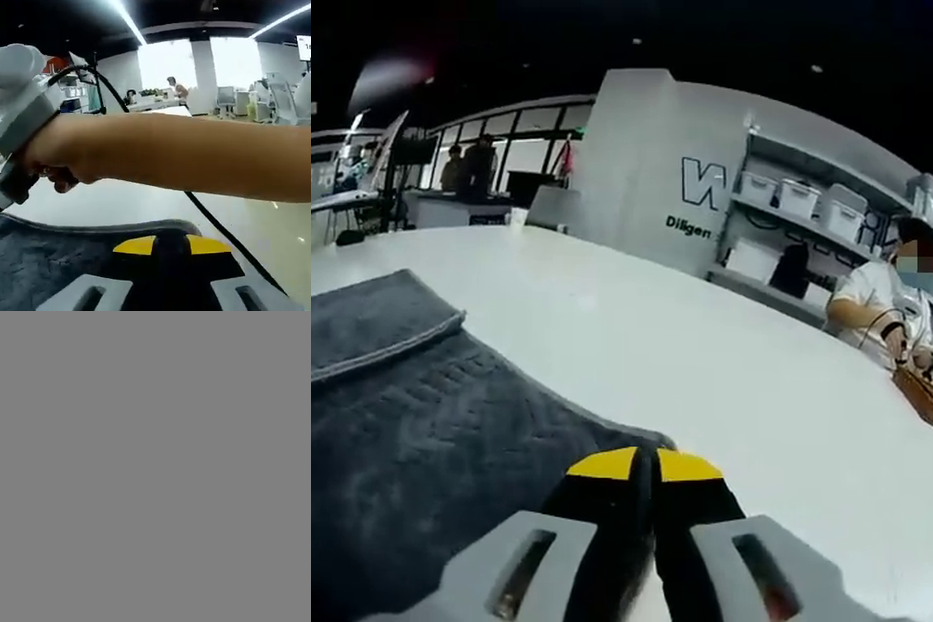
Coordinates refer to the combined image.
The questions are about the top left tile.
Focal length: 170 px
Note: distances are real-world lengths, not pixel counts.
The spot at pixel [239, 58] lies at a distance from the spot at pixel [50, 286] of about 6.12 m.
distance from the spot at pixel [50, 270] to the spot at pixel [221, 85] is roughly 5.71 m
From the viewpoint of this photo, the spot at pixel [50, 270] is 0.12 m away.
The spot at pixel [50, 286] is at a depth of 0.10 m.
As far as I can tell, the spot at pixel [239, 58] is 4.51 m from the camera.
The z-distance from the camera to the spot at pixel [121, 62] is 5.02 m.
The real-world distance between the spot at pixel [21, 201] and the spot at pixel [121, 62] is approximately 5.85 m.
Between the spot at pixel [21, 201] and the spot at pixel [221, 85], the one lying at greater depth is the spot at pixel [221, 85].
